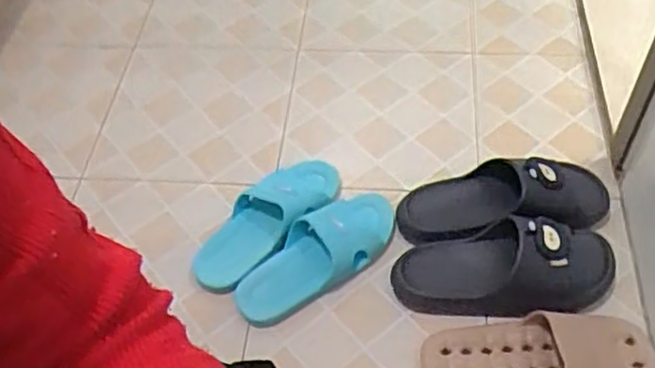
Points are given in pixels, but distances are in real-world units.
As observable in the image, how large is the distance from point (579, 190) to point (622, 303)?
16.0cm

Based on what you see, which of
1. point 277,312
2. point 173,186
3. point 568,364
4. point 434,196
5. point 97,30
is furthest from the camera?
point 97,30

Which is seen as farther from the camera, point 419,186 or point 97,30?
point 97,30

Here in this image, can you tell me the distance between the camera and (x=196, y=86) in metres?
1.232

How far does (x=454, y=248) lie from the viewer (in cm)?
90.4

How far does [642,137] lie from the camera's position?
0.885 meters

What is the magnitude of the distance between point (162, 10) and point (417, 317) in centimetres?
91.3

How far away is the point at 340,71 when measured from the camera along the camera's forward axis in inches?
49.35

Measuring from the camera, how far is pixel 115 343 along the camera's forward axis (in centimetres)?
30.7

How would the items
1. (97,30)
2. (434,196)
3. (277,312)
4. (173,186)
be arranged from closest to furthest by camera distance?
(277,312)
(434,196)
(173,186)
(97,30)

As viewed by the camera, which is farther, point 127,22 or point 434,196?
point 127,22

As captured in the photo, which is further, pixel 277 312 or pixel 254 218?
pixel 254 218

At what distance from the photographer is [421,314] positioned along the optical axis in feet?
2.896

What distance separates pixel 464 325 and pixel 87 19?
3.365 feet

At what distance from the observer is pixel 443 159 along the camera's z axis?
1047 millimetres

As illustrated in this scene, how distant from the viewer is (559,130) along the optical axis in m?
1.090

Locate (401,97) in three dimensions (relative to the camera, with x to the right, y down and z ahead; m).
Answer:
(0.130, -0.154, 1.201)

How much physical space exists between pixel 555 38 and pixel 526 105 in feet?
0.616

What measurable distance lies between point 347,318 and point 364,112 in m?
0.386

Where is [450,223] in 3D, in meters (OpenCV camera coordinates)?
(0.168, 0.054, 0.924)

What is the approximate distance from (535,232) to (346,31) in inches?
24.31

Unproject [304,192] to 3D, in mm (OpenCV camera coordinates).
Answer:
(-33, 13, 972)

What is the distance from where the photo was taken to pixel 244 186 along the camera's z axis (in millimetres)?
1010
